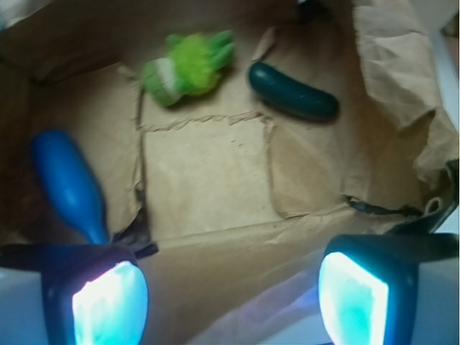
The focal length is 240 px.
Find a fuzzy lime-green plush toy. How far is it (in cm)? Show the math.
Location: (194, 61)
Opposite edges: (142, 72), (224, 66)
Size in pixels = sqrt((224 - 142)**2 + (72 - 66)**2) = 82 px
Physical size ~ 6.1 cm
Depth = focal length * physical size / size in pixels = 240 * 6.1 / 82 = 17.9 cm
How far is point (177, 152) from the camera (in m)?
0.195
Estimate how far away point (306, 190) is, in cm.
17.6
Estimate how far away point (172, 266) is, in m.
0.169
